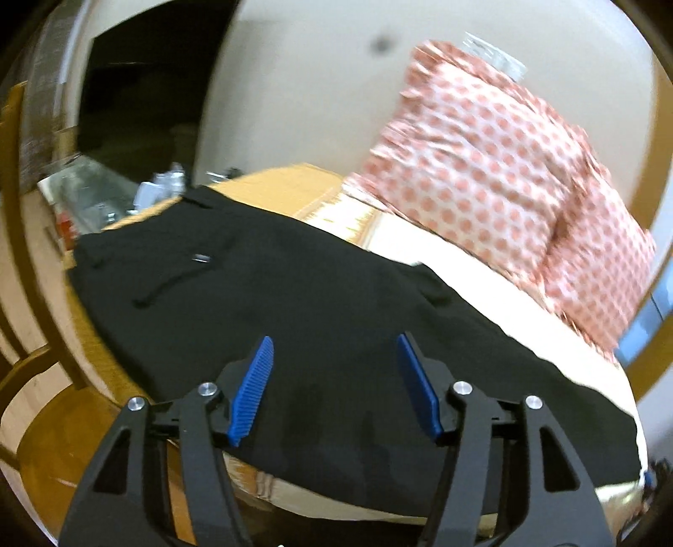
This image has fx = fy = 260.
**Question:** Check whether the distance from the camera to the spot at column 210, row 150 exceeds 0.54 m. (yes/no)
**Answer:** Yes.

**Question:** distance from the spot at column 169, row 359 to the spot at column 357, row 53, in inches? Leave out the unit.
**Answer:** 29.3

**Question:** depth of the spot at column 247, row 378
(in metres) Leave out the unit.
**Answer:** 0.084

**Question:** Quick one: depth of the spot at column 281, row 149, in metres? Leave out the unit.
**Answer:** 0.691

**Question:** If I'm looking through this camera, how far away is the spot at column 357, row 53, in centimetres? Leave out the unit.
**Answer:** 49.5

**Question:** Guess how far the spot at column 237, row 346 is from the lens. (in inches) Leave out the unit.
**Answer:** 5.9

